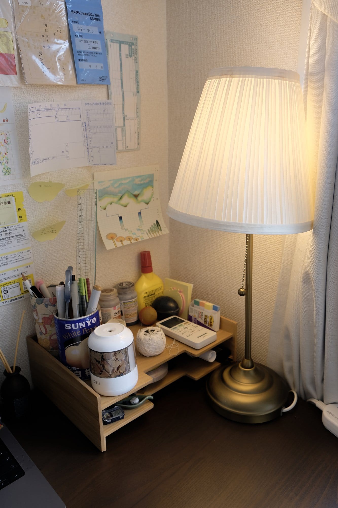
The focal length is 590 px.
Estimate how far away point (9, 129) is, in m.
0.962
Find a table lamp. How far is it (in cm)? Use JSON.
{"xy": [246, 199], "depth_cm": 83.8}
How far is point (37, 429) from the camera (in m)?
0.971
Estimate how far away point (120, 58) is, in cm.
108.1
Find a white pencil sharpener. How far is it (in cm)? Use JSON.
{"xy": [112, 359], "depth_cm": 90.2}
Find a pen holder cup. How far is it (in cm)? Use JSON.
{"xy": [75, 342], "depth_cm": 95.0}
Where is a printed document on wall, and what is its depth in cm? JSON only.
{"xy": [125, 88], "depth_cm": 110.6}
